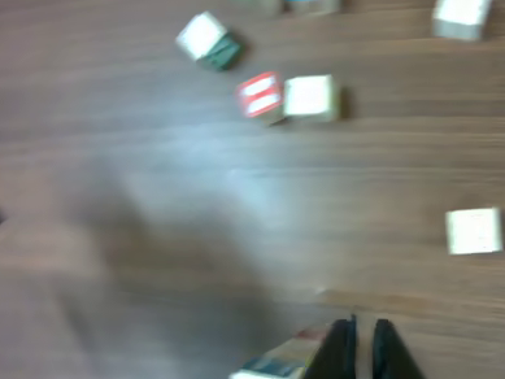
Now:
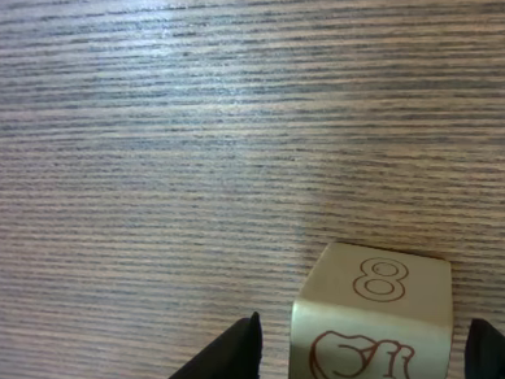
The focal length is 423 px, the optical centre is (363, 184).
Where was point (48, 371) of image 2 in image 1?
[311, 272]
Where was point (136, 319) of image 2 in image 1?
[357, 246]
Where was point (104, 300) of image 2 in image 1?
[346, 238]
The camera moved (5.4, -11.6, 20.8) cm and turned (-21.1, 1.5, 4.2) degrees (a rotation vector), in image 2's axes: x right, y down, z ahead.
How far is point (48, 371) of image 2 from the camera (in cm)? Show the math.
Match in image 1: (311, 272)
Lens distortion: small
Without the rotation = (311, 272) rotated by (21.1, -1.5, -4.2) degrees = (301, 119)
Parallax in x = 301 - 48 = 253 px
Pixels from centre = 301 - 363 = -62 px
Depth = (focal length × move right - pixels from centre × move ahead) / parallax = (423 × 5.4 - (-62) × 20.8) / 253 = (2284.2 - (-1289.6)) / 253 = 3573.8 / 253 = 14.1 cm
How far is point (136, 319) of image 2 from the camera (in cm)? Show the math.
Match in image 1: (357, 246)
Lens distortion: small
Without the rotation = (357, 246) rotated by (21.1, -1.5, -4.2) degrees = (344, 89)
Parallax in y = 89 - 319 = -230 px
Pixels from centre = 89 - 184 = -95 px
Depth = (focal length × move down - pixels from centre × move ahead) / parallax = (423 × (-11.6) - (-95) × 20.8) / (-230) = (-4906.8 - (-1976)) / (-230) = -2930.8 / (-230) = 12.7 cm
